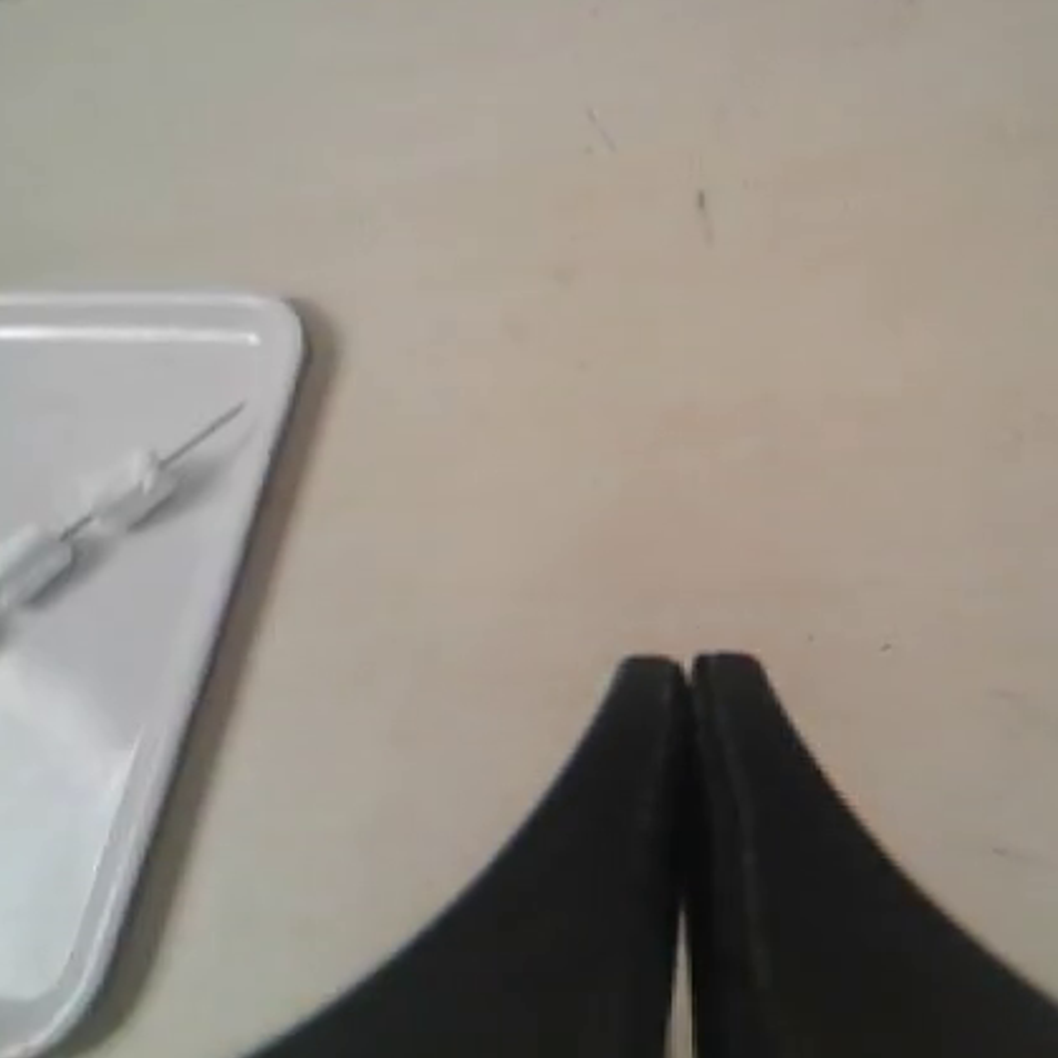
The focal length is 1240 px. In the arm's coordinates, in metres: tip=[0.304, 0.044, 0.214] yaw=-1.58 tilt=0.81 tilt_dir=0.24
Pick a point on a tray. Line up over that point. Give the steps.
Tray: at (145, 746)
Going straight down, the gripper lands at: (891, 892)
Offset right in the image ≈ -0.227 m
Offset up in the image ≈ 0.042 m
Image right, in the arm's axes = (cos(yaw), sin(yaw)) = (cos(-1.58), sin(-1.58)) = (-0.009, -1.000)
Image up, in the arm's axes = (-sin(yaw), cos(yaw)) = (1.000, -0.009)
Move = offset right * image right + offset up * image up = -0.227 * (-0.009, -1.000) + 0.042 * (1.000, -0.009) = (0.044, 0.227) m
New position = tip + move = (0.304, 0.044) + (0.044, 0.227) = (0.348, 0.271) m
Length of the move = sqrt(0.044^2 + 0.227^2) = 0.231 m
Lined up already (within 0.02 m)? 0.231 >= 0.02, so no
